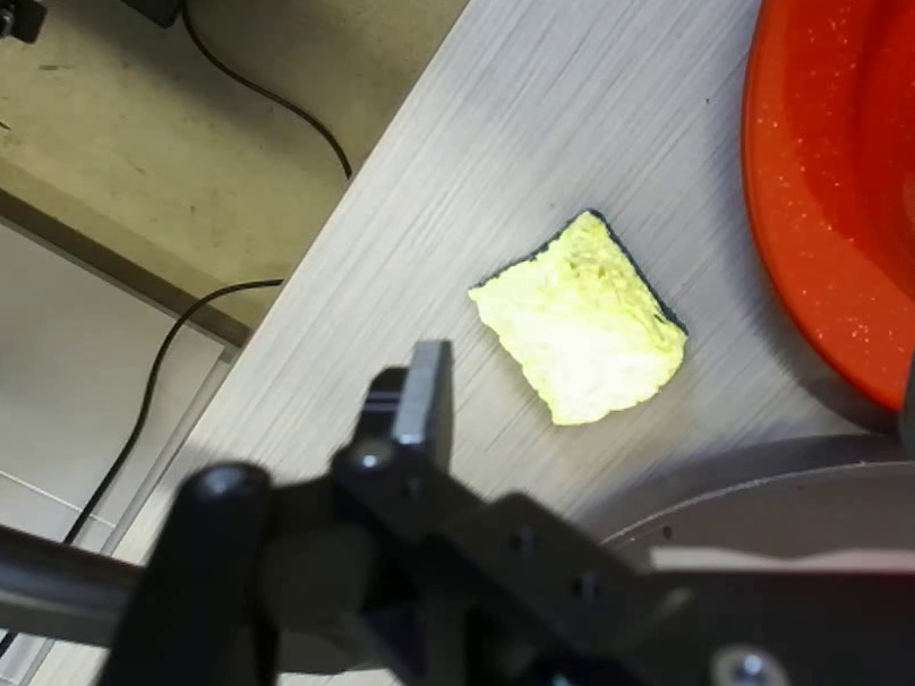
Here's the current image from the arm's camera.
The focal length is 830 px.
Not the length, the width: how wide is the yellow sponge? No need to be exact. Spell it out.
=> Fifty-two millimetres.
